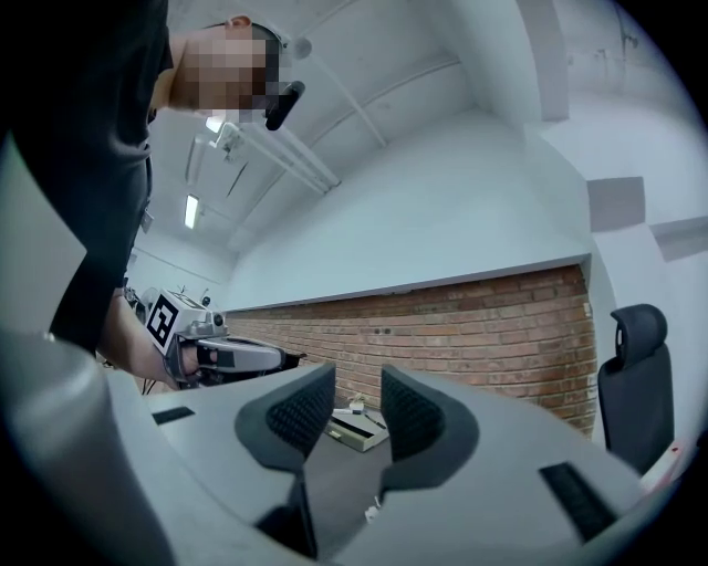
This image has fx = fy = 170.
From the viewpoint of this photo, the spot at (270,228) is two hundred seventy-seven centimetres away.
The spot at (232,188) appears at a camera distance of two hundred eight centimetres.
Measured from the camera, the spot at (309,305) is one hundred forty-nine centimetres away.
As the crow flies, the spot at (257,200) to the spot at (285,243) is one hundred eighteen centimetres.
The depth of the spot at (285,243) minus the depth of the spot at (437,366) comes out to one hundred twenty-nine centimetres.
